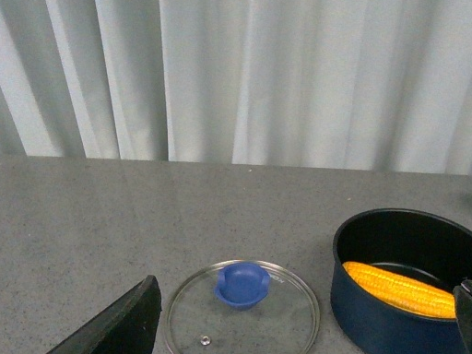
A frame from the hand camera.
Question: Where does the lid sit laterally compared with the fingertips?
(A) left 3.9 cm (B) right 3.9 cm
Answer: (A) left 3.9 cm

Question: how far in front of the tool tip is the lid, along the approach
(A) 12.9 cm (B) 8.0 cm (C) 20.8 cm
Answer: (C) 20.8 cm

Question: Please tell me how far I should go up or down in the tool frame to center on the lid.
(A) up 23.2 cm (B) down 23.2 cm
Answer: (B) down 23.2 cm

